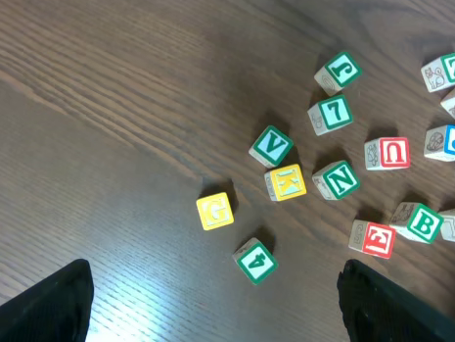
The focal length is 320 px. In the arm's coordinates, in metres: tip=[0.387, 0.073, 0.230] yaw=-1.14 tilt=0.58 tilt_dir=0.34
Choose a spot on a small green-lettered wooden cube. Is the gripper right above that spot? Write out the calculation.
Small green-lettered wooden cube: at (253, 258)
Going straight down, the gripper lands at: (198, 225)
Gap right in the picture ≈ 0.053 m
Gap up in the picture ≈ -0.028 m
Picture right, in the arm's axes = (cos(yaw), sin(yaw)) = (cos(-1.14), sin(-1.14)) = (0.418, -0.909)
Picture up, in the arm's axes = (-sin(yaw), cos(yaw)) = (0.909, 0.418)
Move = gap right × picture right + gap up × picture up = 0.053 × (0.418, -0.909) + (-0.028) × (0.909, 0.418) = (-0.003, -0.060) m
Goal = tip + move = (0.387, 0.073) + (-0.003, -0.060) = (0.384, 0.013) m
Distance to move = √((-0.003)² + (-0.060)²) = 0.060 m
Lined up (within 0.02 m)? 0.060 ≥ 0.02, so no
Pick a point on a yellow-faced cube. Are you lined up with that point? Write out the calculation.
Yellow-faced cube: at (214, 206)
Going straight down, the gripper lands at: (198, 225)
Gap right in the picture ≈ 0.015 m
Gap up in the picture ≈ 0.021 m
Picture right, in the arm's axes = (cos(yaw), sin(yaw)) = (cos(-1.14), sin(-1.14)) = (0.418, -0.909)
Picture up, in the arm's axes = (-sin(yaw), cos(yaw)) = (0.909, 0.418)
Move = gap right × picture right + gap up × picture up = 0.015 × (0.418, -0.909) + 0.021 × (0.909, 0.418) = (0.025, -0.005) m
Goal = tip + move = (0.387, 0.073) + (0.025, -0.005) = (0.412, 0.068) m
Distance to move = √(0.025² + (-0.005)²) = 0.025 m
Lined up (within 0.02 m)? 0.025 ≥ 0.02, so no
